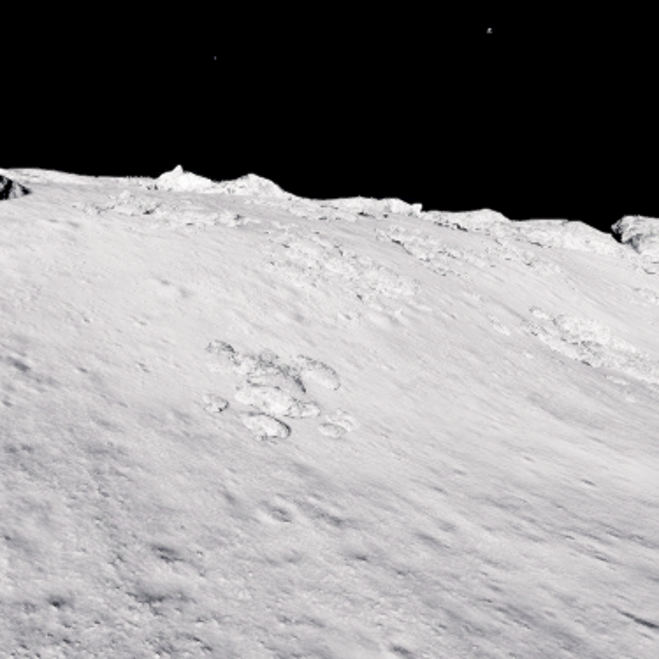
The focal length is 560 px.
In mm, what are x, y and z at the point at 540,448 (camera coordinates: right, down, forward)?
(6387, 3525, 19199)

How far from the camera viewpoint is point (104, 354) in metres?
16.6

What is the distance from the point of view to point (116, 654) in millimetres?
7983

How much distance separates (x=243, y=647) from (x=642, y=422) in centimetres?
2011

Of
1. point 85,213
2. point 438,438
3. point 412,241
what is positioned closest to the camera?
point 438,438

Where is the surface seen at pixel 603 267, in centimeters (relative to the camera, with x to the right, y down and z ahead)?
(2392, -589, 5312)

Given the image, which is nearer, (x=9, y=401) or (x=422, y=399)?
(x=9, y=401)

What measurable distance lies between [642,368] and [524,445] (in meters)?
14.4

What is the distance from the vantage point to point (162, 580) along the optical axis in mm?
9529

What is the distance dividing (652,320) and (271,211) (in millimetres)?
27551

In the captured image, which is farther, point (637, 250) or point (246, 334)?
point (637, 250)

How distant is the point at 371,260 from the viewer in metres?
29.8

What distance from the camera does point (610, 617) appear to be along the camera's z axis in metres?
12.0

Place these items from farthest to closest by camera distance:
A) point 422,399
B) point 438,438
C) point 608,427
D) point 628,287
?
point 628,287 → point 608,427 → point 422,399 → point 438,438

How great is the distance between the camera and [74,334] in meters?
17.1

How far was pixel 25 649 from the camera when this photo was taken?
7.59m

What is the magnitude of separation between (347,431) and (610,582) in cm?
660

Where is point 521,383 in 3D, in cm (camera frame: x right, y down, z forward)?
(724, 190, 2345)

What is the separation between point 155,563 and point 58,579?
5.19 ft

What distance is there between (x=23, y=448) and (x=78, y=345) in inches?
221

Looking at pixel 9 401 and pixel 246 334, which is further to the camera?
pixel 246 334

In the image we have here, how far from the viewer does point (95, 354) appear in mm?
16425

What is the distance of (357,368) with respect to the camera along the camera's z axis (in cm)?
2059
